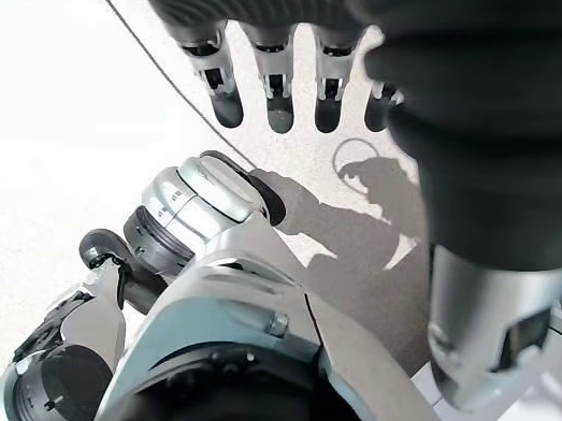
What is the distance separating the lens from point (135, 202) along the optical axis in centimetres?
61.2

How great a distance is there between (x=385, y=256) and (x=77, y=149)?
0.635 meters

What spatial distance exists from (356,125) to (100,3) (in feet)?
1.626

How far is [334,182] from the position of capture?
0.701m

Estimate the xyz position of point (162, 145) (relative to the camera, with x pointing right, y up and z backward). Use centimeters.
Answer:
(-21.3, 11.7, -61.5)

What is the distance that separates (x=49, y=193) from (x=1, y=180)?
0.239ft

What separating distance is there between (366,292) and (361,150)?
1.050 feet

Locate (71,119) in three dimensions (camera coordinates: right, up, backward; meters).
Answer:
(-0.353, 0.153, -0.589)

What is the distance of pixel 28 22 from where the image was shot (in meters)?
0.566

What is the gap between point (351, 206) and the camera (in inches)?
28.00

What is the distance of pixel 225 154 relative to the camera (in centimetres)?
64.6

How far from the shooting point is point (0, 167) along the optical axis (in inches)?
22.75

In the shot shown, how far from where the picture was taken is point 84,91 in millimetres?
587

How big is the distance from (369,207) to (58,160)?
0.589 metres

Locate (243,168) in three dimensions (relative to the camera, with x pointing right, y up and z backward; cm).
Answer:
(-7.5, 8.6, -67.1)

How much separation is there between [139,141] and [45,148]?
0.478 feet

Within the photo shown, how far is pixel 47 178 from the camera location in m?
0.589

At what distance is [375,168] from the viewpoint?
0.705m
